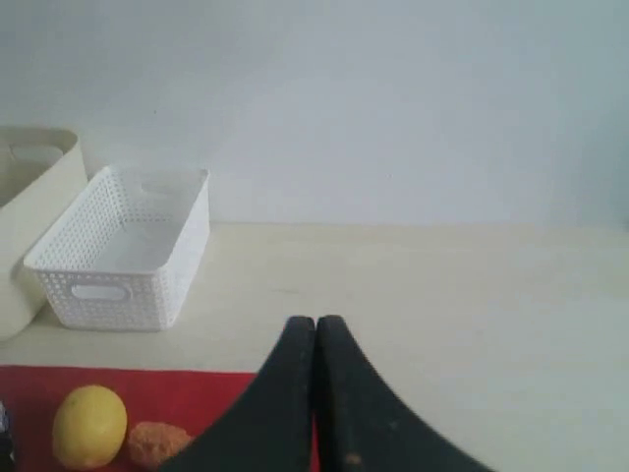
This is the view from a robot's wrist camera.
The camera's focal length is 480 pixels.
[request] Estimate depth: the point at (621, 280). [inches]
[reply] Depth: 23.4 inches.
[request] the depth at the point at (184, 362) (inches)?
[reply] The depth is 19.4 inches.
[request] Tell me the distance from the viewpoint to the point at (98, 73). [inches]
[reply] Depth: 22.8 inches.
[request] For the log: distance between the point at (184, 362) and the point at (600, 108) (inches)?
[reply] approx 21.7 inches
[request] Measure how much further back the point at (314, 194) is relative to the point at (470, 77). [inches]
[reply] Estimated 4.0 inches.
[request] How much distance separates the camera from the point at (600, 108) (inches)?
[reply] I'd say 22.8 inches.
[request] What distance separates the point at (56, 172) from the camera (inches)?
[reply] Looks like 21.2 inches.
